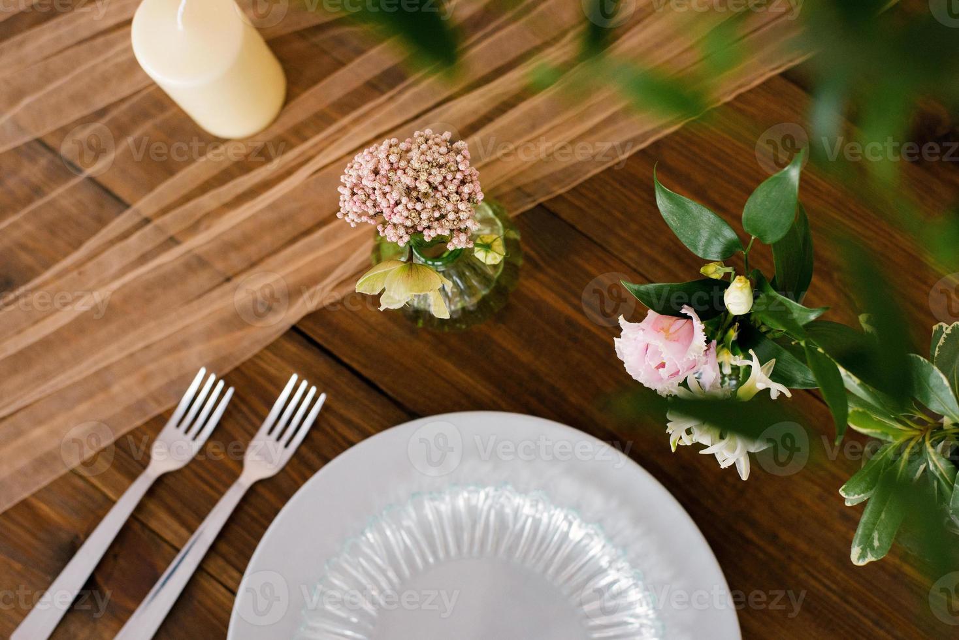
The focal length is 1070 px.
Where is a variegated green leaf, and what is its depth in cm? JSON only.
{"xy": [878, 519], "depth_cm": 49.6}
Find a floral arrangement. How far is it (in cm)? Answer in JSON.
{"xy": [415, 213], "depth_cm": 52.8}
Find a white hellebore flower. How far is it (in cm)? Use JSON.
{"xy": [405, 285], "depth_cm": 54.1}
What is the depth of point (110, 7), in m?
0.791
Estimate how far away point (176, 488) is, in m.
0.710
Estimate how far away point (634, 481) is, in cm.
65.5
